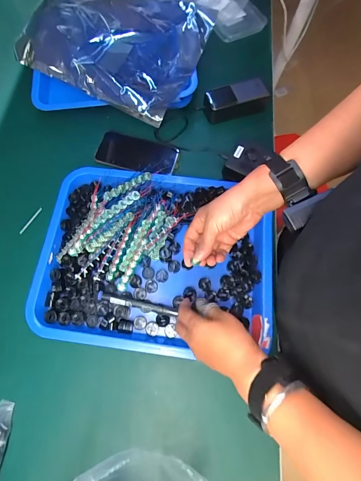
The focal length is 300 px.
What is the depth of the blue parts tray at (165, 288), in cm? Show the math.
Opposite edges: (36, 266), (272, 265)
Real size across the view ≈ 39.9 cm
Size in pixels = √((272 − 36)² + (266 − 265)²) = 236 px
Depth = focal length × real size / size in pixels = 300 × 39.9 / 236 = 50.7 cm
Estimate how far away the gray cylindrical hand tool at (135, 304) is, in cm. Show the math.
Opposite edges: (98, 294), (178, 314)
Real size across the view ≈ 13.1 cm
Size in pixels = √((178 − 98)² + (314 − 294)²) = 82 px
Depth = focal length × real size / size in pixels = 300 × 13.1 / 82 = 47.9 cm
